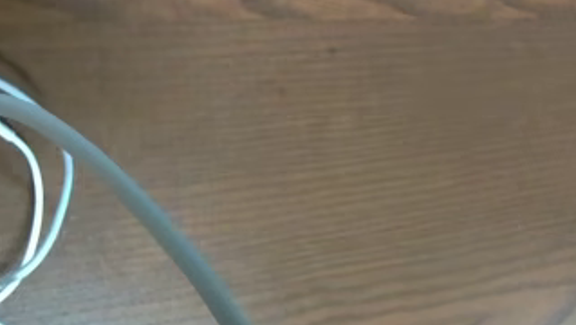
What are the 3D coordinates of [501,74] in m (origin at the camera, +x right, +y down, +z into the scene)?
(0.132, -0.054, 0.368)

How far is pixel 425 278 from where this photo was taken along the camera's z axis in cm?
32.8

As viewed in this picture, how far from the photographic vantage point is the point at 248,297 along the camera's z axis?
27.9 centimetres

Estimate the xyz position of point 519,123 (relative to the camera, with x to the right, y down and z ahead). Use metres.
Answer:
(0.146, -0.024, 0.372)

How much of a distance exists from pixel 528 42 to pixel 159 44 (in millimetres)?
240

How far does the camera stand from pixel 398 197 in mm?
324

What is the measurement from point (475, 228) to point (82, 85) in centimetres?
23.3

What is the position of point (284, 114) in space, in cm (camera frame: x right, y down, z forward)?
(-0.2, -2.3, 29.7)

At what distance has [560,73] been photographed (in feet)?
1.289

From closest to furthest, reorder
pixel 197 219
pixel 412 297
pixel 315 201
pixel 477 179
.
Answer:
pixel 197 219
pixel 315 201
pixel 412 297
pixel 477 179

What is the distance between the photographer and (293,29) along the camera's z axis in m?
0.304

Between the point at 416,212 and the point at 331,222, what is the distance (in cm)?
5.6

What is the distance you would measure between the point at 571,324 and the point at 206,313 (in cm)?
25.5

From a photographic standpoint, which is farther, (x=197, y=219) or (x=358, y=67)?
(x=358, y=67)

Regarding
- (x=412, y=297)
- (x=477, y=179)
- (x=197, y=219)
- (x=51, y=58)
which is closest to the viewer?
(x=51, y=58)

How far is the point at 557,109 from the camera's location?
389 millimetres

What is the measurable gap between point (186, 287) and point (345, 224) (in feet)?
0.297

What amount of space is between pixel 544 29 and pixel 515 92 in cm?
5.3

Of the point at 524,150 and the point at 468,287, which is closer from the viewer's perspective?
the point at 468,287

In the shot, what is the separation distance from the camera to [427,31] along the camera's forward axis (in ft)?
1.127

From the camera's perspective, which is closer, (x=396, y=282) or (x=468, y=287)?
(x=396, y=282)

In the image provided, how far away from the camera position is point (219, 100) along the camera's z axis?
28.2 centimetres

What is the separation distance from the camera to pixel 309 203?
299mm
